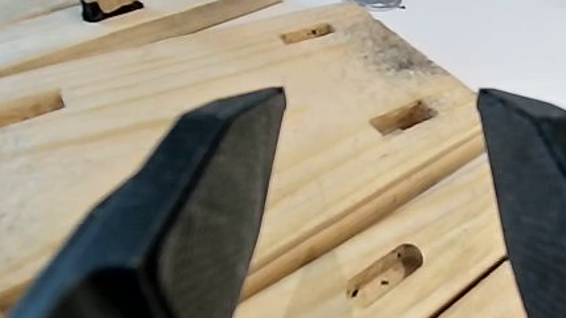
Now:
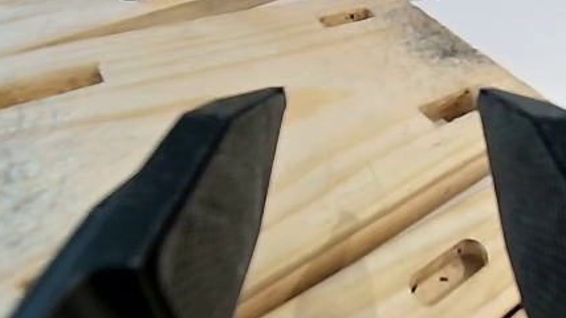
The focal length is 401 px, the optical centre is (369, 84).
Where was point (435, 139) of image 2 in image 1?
[383, 151]
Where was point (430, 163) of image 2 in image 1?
[375, 174]
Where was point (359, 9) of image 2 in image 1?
[321, 25]
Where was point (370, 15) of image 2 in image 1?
[331, 30]
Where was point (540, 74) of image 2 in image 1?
[498, 81]
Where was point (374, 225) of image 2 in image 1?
[317, 235]
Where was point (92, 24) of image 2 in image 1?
[57, 50]
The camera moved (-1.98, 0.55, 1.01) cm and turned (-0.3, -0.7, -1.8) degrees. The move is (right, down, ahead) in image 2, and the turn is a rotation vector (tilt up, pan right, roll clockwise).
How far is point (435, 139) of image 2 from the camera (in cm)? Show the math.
Same point in image 1: (383, 151)
Lens distortion: small
Corrected for the turn = (383, 151) rotated by (0.3, 0.7, 1.8) degrees = (386, 149)
Shift in x = 386 - 435 = -49 px
Pixels from centre = 386 - 369 = 17 px
Depth = (focal length · move right - pixels from centre · move ahead) / shift = (401 · (-1.98) - 17 · 1.01) / (-49) = (-793.98 - 17.17) / (-49) = -811.15 / (-49) = 16.6 cm
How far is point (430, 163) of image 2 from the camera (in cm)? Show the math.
Same point in image 1: (375, 174)
Lens distortion: small
Corrected for the turn = (375, 174) rotated by (0.3, 0.7, 1.8) degrees = (377, 172)
Shift in x = 377 - 430 = -53 px
Pixels from centre = 377 - 369 = 8 px
Depth = (focal length · move right - pixels from centre · move ahead) / shift = (401 · (-1.98) - 8 · 1.01) / (-53) = (-793.98 - 8.08) / (-53) = -802.06 / (-53) = 15.1 cm
